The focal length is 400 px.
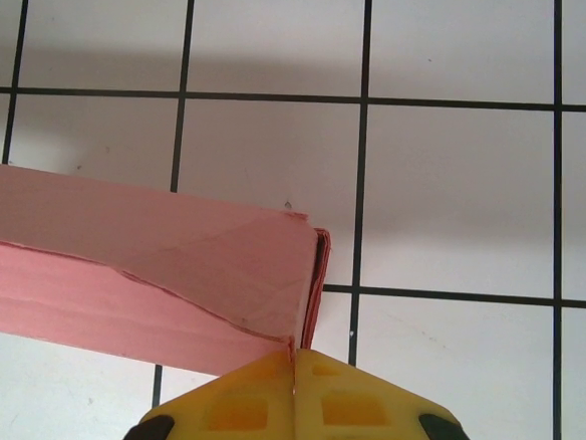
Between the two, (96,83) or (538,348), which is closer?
(538,348)

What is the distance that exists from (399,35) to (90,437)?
0.885 feet

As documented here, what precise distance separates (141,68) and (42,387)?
18.2 cm

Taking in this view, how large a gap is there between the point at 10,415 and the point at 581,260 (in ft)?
1.008

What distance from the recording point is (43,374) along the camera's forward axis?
0.206 metres

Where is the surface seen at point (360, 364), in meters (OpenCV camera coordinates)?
(0.034, 0.073, 0.199)

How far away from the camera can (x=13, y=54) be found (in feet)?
0.746

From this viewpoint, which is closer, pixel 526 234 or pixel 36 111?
pixel 526 234

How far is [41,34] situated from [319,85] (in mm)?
165

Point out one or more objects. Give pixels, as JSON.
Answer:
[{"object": "box", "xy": [165, 269]}]

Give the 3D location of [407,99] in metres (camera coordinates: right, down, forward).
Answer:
(0.061, -0.064, 0.213)

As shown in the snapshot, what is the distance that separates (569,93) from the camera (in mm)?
209

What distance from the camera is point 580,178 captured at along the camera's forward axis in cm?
20.4

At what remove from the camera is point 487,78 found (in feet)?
0.696

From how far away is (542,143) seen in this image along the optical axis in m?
0.207

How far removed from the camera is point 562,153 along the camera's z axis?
20.6 cm

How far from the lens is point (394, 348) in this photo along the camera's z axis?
199mm

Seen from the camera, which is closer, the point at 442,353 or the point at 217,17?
the point at 442,353
